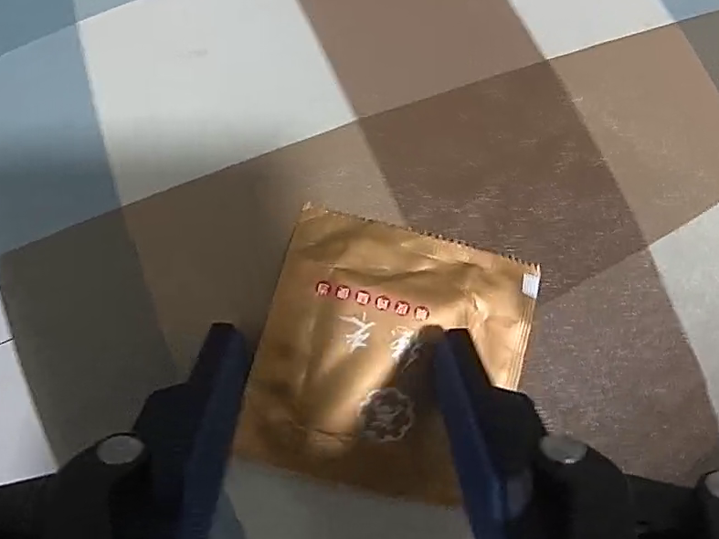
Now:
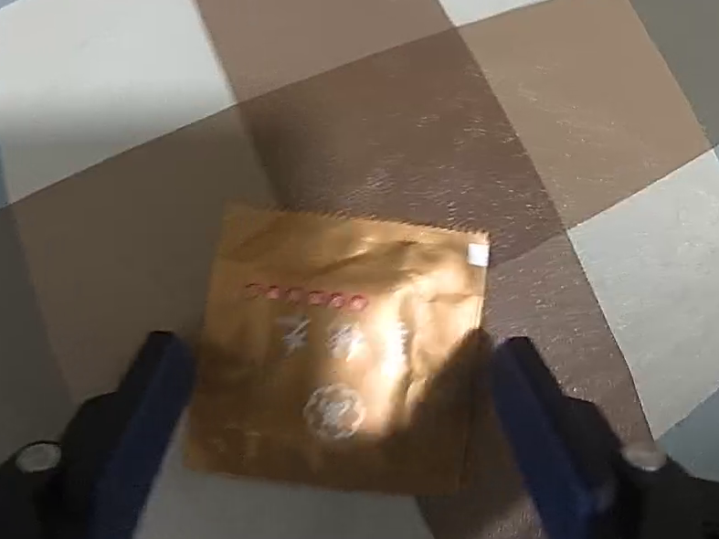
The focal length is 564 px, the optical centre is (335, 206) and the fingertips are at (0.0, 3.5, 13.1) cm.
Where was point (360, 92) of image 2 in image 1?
[468, 115]
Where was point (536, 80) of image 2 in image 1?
[617, 110]
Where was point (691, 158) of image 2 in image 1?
out of view
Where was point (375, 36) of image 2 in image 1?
[477, 65]
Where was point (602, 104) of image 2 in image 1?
[671, 133]
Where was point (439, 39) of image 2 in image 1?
[535, 70]
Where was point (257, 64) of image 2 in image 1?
[373, 84]
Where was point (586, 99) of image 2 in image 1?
[659, 128]
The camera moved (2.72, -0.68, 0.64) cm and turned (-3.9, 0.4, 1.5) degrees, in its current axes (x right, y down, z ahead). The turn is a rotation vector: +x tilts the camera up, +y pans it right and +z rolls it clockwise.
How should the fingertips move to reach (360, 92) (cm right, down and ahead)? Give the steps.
In image 1: (468, 115)
Lens distortion: small
With the camera's turn undone = (468, 115) rotated by (3.9, -0.4, -1.5) degrees = (463, 72)
Shift in x = 463 − 360 = 103 px
Pixels from centre = 463 − 335 = 128 px
Depth = (focal length × move right − pixels from centre × move ahead) ÷ shift = (564 × 2.72 − 128 × 0.64) ÷ 103 = (1534.08 − 81.92) ÷ 103 = 1452.16 ÷ 103 = 14.1 cm
Right of the camera = (x − centre x) × depth ÷ focal length = (360 − 335) × 14.1 ÷ 564 = 0.6 cm
Down from the camera = (y − centre y) × depth ÷ focal length = (92 − 206) × 14.1 ÷ 564 = -2.8 cm
Offset = (right, down, depth) − fingertips = (0.6, -2.8, 14.1) − (0.0, 3.5, 13.1) = (0.6, -6.3, 1.0) cm
Between the fingers? no
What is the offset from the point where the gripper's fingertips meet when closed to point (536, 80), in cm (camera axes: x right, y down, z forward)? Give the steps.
In image 1: (617, 110)
Lens distortion: too large to triangulate
Depth by eye ≈ 14.2 cm
Right of the camera ≈ 5.4 cm
Down from the camera ≈ -3.4 cm
Offset = (right, down, depth) − fingertips = (5.4, -3.4, 14.2) − (0.0, 3.5, 13.1) = (5.4, -6.9, 1.1) cm
Between the fingers? no
